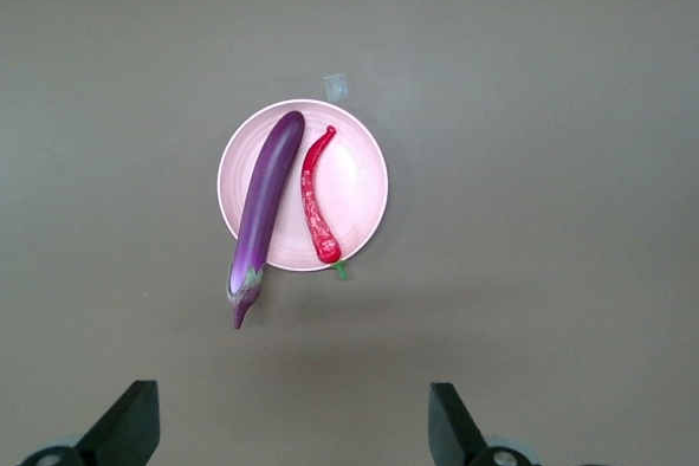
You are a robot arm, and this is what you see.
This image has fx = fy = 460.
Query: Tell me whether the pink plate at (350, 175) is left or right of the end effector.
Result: right
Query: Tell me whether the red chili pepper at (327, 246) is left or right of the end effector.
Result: right
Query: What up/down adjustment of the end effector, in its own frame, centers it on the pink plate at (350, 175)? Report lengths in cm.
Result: up by 8.0 cm
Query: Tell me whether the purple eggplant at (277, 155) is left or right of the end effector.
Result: left
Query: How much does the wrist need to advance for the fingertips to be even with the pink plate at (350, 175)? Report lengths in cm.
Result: 38.6 cm
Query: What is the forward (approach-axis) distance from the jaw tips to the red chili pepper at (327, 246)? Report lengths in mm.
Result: 356 mm
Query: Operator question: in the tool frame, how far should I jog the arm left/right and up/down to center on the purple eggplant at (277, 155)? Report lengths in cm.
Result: left by 4.3 cm / up by 10.2 cm
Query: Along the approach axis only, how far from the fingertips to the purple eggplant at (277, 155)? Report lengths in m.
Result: 0.360 m
